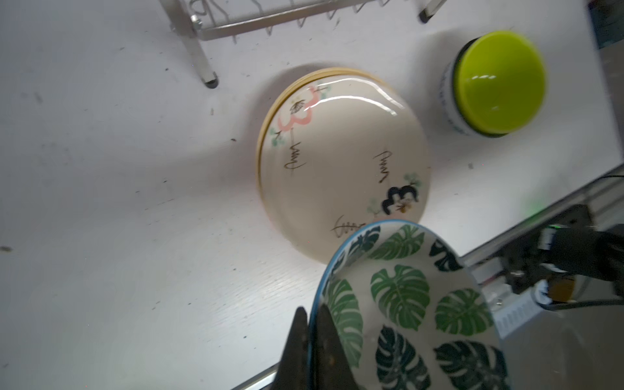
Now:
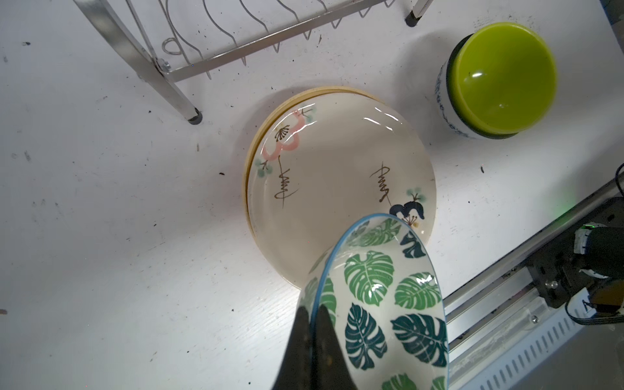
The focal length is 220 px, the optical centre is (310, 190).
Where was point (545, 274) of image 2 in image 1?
[513, 264]
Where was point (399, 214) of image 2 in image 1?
[395, 196]
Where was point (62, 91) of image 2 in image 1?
[78, 36]
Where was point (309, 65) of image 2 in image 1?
[325, 46]
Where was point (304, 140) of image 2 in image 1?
[317, 116]
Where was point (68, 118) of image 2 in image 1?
[83, 64]
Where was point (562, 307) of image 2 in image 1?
[524, 293]
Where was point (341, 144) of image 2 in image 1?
[350, 124]
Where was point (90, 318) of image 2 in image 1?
[95, 263]
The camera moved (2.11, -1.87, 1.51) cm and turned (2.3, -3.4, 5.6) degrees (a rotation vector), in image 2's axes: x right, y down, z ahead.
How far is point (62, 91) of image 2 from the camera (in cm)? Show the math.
Same point in image 1: (78, 36)
Lens distortion: small, but non-square pixels can throw off triangulation
Depth by eye ≈ 22.6 cm
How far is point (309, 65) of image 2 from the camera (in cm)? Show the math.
Same point in image 1: (325, 46)
Lens distortion: small, but non-square pixels can throw off triangulation
Depth by eye ≈ 27.2 cm
